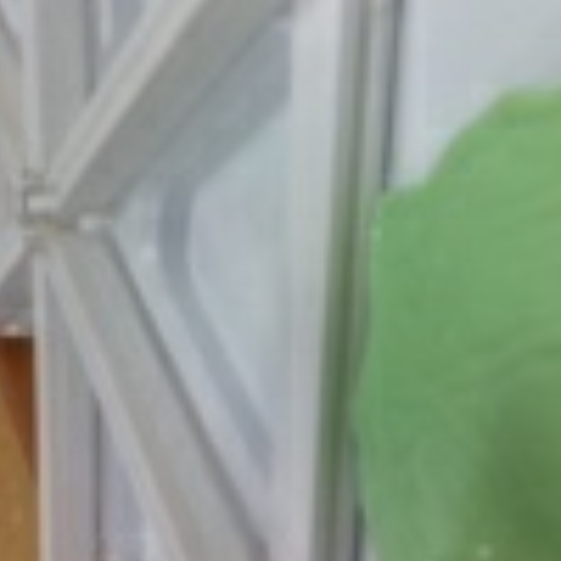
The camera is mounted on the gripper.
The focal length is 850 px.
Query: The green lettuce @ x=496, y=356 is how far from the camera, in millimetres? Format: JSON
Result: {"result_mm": 77}
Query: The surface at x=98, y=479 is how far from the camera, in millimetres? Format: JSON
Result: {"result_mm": 183}
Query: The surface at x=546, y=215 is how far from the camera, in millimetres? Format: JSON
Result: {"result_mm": 70}
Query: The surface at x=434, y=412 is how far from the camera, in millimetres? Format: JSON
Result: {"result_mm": 88}
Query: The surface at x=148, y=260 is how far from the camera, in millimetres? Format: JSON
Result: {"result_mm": 155}
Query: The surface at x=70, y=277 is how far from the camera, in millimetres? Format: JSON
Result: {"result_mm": 153}
